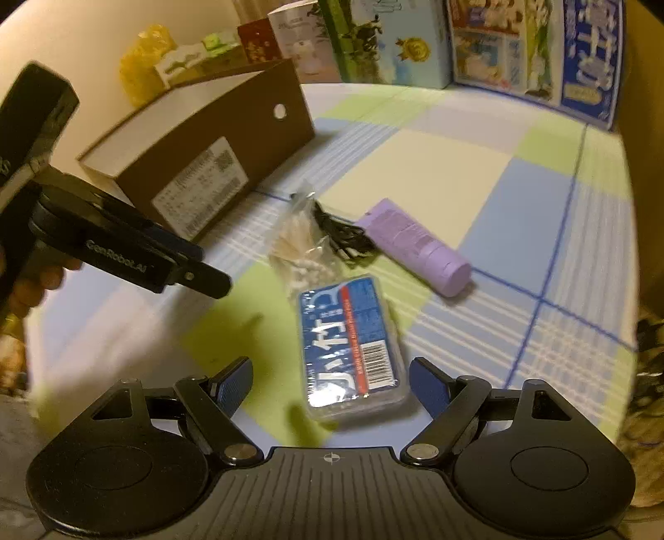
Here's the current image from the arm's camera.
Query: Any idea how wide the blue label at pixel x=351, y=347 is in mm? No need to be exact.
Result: I'd put it at 47 mm.
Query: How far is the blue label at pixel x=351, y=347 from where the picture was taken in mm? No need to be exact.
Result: It's 165 mm away.
